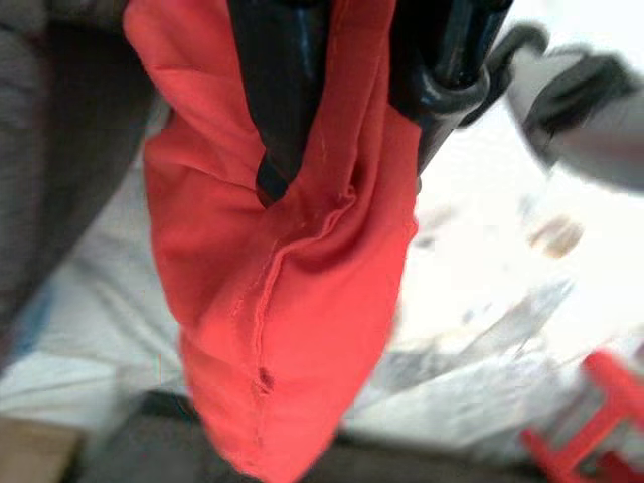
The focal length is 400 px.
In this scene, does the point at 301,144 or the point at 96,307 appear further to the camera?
the point at 96,307

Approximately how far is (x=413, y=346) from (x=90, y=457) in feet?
2.44

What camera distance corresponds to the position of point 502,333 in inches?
35.56

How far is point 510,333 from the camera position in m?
0.91

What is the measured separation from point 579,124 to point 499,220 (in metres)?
0.50

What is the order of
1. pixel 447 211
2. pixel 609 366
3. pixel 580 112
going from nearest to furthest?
pixel 580 112 → pixel 447 211 → pixel 609 366

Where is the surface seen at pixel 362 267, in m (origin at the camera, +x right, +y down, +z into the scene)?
(0.007, 0.005, 0.069)

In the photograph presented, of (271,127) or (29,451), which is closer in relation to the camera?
(271,127)

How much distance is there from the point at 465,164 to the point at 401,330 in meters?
0.38

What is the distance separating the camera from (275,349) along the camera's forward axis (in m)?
0.08

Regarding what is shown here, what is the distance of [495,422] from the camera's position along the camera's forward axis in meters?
1.03

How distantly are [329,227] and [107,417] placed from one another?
1.02m

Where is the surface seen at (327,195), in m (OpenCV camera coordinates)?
(0.000, -0.007, 0.061)

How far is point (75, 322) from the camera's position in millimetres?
788

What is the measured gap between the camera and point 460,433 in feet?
3.38

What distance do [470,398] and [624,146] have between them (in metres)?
0.87

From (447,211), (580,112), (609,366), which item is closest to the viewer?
(580,112)

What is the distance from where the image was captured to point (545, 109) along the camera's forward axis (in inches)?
13.18

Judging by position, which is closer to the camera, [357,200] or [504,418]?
[357,200]

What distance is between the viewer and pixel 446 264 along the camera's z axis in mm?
803

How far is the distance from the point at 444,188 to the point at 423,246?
0.398ft

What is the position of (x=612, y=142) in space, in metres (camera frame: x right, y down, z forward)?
(0.197, -0.068, 0.269)

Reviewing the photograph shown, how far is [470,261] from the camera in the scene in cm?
80.7
